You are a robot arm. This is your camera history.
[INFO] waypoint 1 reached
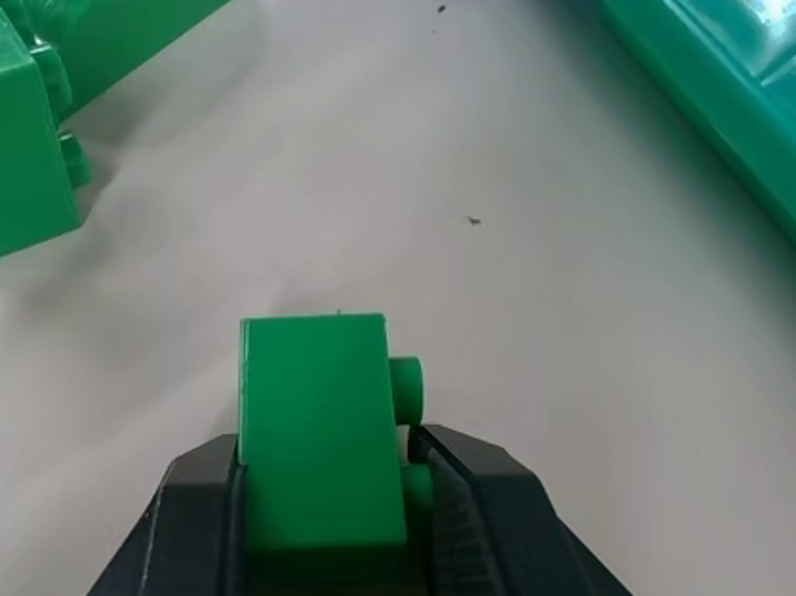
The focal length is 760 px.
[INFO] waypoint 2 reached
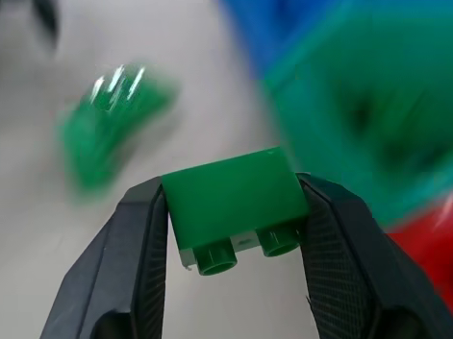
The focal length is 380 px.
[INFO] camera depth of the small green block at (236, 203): 8.7 cm
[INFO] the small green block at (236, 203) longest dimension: 3.1 cm
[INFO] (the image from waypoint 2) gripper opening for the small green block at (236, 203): 2.2 cm
